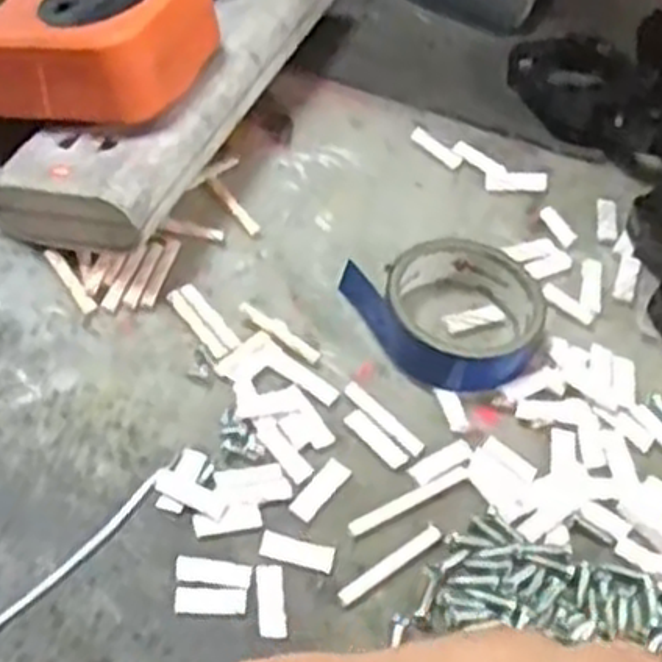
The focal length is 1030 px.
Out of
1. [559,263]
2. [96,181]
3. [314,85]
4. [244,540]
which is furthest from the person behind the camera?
[314,85]

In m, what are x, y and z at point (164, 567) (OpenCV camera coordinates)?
(-0.047, 0.067, 0.292)

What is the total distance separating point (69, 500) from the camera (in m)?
0.299

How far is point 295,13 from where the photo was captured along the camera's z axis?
1.298ft

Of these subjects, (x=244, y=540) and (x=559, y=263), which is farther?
(x=559, y=263)

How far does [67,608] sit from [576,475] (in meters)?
0.158

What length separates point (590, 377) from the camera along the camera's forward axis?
34.9 cm

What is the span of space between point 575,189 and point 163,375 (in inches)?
7.15

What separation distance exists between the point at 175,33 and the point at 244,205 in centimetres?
7.0

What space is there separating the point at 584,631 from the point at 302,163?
0.196m

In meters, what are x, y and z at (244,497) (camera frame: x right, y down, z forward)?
(-0.026, 0.049, 0.305)

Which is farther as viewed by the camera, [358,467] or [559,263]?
[559,263]

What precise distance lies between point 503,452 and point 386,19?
21.8cm

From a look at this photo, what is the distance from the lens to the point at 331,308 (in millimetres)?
355

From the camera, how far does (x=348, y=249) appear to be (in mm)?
371

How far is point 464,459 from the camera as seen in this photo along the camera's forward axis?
323 millimetres

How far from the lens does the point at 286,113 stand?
410 mm

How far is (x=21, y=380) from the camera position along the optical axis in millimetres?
322

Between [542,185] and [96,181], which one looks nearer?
[96,181]

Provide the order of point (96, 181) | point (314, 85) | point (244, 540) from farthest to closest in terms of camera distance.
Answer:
point (314, 85) > point (96, 181) > point (244, 540)

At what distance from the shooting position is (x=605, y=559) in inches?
12.18

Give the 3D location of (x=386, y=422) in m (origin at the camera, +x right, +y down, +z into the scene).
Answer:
(0.017, 0.029, 0.329)

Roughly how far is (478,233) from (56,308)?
6.13 inches
